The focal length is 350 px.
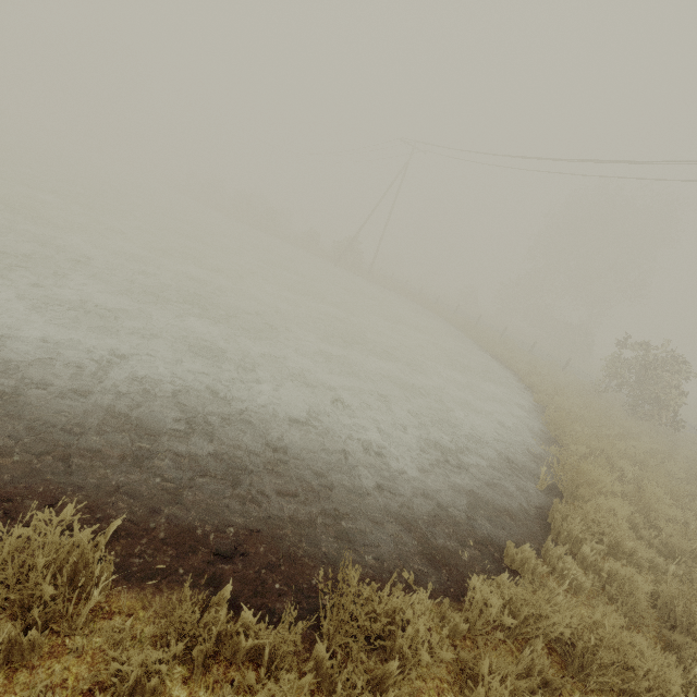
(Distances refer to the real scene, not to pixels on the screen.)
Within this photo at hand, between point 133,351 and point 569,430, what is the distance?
10.6 metres

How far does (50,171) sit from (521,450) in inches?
1186

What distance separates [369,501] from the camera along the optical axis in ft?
14.6

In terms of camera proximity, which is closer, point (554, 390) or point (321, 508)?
point (321, 508)

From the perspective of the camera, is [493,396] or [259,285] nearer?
[493,396]

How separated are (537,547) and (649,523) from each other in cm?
336

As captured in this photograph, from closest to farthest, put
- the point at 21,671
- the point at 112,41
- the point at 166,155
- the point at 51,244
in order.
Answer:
the point at 21,671, the point at 51,244, the point at 112,41, the point at 166,155

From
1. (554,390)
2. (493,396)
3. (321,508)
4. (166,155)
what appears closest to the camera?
(321,508)

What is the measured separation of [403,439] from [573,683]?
3.70 m

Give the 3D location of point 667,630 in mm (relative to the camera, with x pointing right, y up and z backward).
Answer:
(3488, -3083, -3816)

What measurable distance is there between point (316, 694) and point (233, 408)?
3.56 meters

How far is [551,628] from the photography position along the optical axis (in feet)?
10.3

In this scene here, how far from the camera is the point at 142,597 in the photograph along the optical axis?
2500 mm

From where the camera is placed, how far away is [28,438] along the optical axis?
11.1 ft

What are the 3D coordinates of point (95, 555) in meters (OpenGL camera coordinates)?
(-1.83, -1.50, -2.51)

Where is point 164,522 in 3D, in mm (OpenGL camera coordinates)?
(-1636, -1549, -3107)

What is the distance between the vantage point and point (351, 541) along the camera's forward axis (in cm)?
372

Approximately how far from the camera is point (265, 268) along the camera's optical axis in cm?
1842

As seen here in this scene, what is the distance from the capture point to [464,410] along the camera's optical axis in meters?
9.38

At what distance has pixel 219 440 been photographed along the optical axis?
4.44 meters

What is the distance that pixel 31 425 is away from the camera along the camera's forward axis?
353 cm

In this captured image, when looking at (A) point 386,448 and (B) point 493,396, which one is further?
(B) point 493,396
